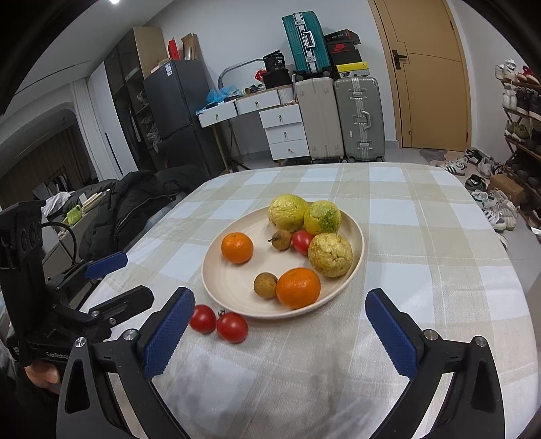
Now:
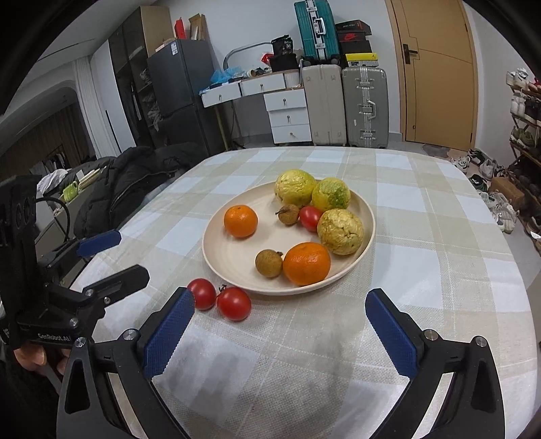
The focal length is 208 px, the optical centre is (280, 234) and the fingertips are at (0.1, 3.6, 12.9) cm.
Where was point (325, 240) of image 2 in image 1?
[315, 264]
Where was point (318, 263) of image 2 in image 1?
[307, 288]
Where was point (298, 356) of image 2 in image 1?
[292, 374]
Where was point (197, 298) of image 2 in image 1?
[198, 323]
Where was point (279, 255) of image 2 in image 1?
[274, 278]
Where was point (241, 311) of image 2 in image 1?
[238, 334]
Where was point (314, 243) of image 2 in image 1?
[303, 269]
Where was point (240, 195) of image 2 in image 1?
[237, 220]
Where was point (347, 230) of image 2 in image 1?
[334, 254]
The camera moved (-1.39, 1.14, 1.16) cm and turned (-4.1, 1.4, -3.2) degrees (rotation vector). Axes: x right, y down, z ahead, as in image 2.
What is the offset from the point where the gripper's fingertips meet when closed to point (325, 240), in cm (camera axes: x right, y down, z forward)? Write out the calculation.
Same point in image 1: (315, 264)
Lens distortion: small
Corrected for the turn = (315, 264) rotated by (4.1, -1.4, 3.2) degrees = (308, 251)
Shift in x = 308 − 325 = -17 px
Pixels from centre = 308 − 280 = 28 px
Depth = (focal length × move right − pixels from centre × move ahead) / shift = (208 × (-1.39) − 28 × 1.16) / (-17) = (-289.12 − 32.48) / (-17) = -321.6 / (-17) = 18.9 cm
Right of the camera = (x − centre x) × depth / focal length = (325 − 280) × 18.9 / 208 = 4.1 cm
Down from the camera = (y − centre y) × depth / focal length = (240 − 234) × 18.9 / 208 = 0.5 cm
Offset = (right, down, depth) − fingertips = (4.1, 0.5, 18.9) − (0.1, 3.6, 12.9) = (4.0, -3.1, 6.0) cm
Would the fingertips close on that exact spot? no
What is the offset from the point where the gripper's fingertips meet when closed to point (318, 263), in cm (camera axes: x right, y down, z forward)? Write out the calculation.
Same point in image 1: (307, 288)
Lens distortion: small
Corrected for the turn = (307, 288) rotated by (4.1, -1.4, 3.2) degrees = (299, 274)
Shift in x = 299 − 318 = -19 px
Pixels from centre = 299 − 280 = 19 px
Depth = (focal length × move right − pixels from centre × move ahead) / shift = (208 × (-1.39) − 19 × 1.16) / (-19) = (-289.12 − 22.04) / (-19) = -311.16 / (-19) = 16.4 cm
Right of the camera ≈ 3.1 cm
Down from the camera ≈ 2.4 cm
Offset = (right, down, depth) − fingertips = (3.1, 2.4, 16.4) − (0.1, 3.6, 12.9) = (3.0, -1.2, 3.5) cm
Would the fingertips close on that exact spot? no
